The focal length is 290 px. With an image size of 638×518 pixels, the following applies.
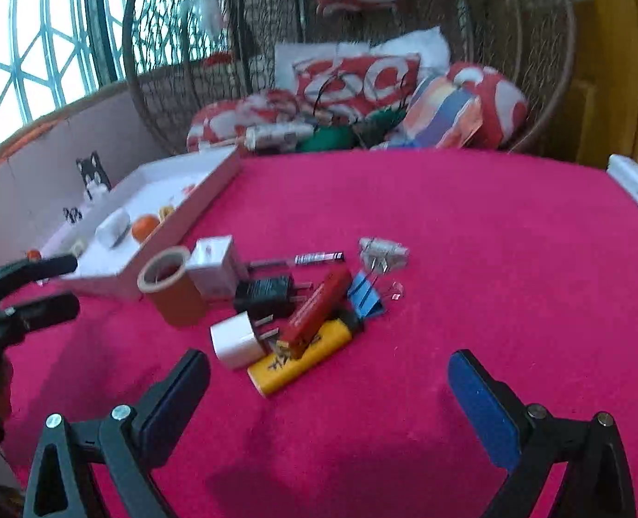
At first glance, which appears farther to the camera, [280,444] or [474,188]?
[474,188]

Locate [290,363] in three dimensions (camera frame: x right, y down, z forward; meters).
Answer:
(-0.017, 0.062, 0.162)

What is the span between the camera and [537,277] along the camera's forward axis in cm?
18.3

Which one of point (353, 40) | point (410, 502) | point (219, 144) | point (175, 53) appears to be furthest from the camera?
point (353, 40)

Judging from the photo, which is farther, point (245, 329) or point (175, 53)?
point (175, 53)

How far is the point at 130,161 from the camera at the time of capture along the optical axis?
0.661 meters

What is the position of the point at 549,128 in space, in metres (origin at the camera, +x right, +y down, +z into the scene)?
(0.374, -0.219, 0.315)

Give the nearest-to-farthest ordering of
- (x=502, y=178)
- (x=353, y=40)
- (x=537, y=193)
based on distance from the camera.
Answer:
(x=537, y=193), (x=502, y=178), (x=353, y=40)

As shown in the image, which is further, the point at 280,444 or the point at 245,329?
the point at 245,329

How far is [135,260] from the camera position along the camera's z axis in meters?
0.238

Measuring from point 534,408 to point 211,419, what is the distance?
0.568 feet

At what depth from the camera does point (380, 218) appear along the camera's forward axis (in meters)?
0.277

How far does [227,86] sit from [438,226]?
0.787 m

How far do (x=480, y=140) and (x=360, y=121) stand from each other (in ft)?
0.970

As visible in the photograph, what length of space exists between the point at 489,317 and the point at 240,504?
0.651ft

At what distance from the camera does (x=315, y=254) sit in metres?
0.237

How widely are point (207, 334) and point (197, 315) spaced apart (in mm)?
19

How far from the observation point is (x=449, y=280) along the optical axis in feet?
0.663

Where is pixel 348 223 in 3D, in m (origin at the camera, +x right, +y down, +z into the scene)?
(0.029, -0.035, 0.279)

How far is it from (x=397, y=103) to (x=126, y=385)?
0.809m

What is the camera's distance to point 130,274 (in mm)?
232

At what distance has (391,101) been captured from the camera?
26.68 inches

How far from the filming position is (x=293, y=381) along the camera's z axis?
0.545 feet
